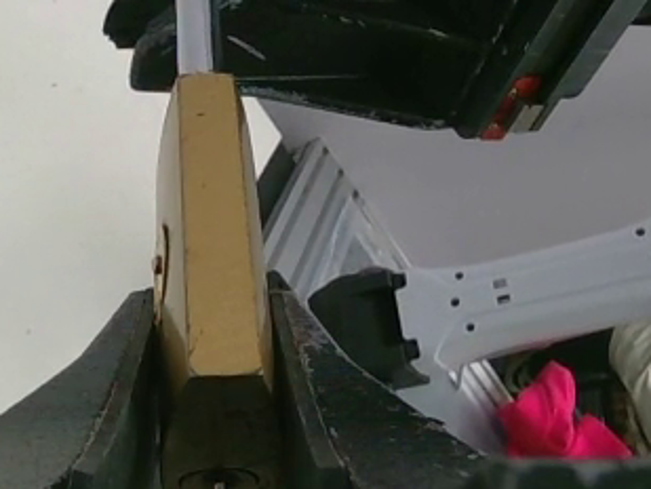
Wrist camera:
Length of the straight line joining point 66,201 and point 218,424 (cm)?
It's about 46.5 cm.
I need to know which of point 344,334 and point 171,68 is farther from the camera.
Point 344,334 is further away.
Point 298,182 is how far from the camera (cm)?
I'd estimate 80.6 cm.
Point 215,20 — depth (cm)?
Approximately 16.4 cm.
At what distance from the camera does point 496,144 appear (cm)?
82.5 cm or so.
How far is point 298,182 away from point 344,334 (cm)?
It comes to 28.2 cm.
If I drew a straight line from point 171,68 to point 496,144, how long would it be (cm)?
About 68.1 cm apart.
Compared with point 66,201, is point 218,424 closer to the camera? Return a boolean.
true
